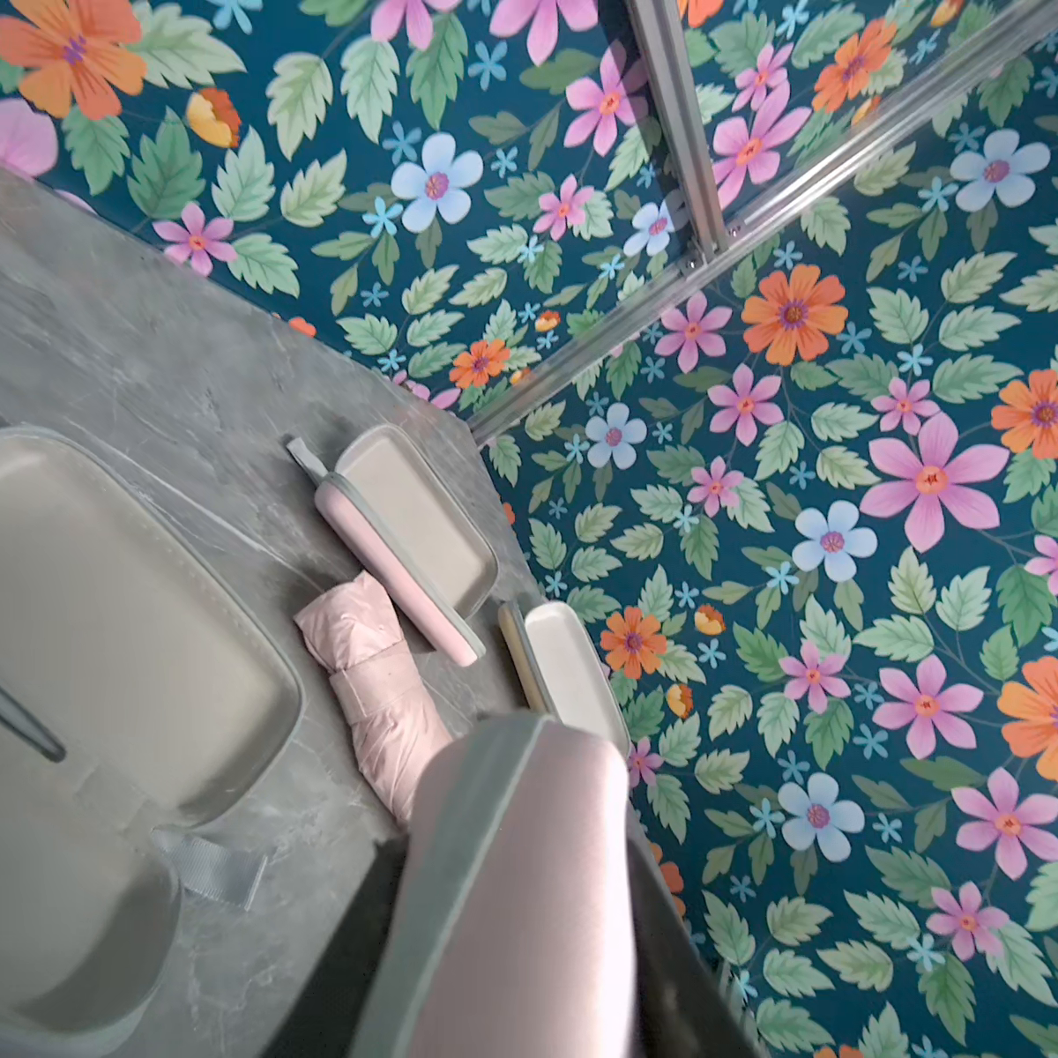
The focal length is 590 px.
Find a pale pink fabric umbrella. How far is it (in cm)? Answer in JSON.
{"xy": [351, 629], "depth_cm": 36.4}
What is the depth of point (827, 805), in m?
0.69
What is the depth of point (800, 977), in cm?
68.8
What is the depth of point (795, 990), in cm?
68.8
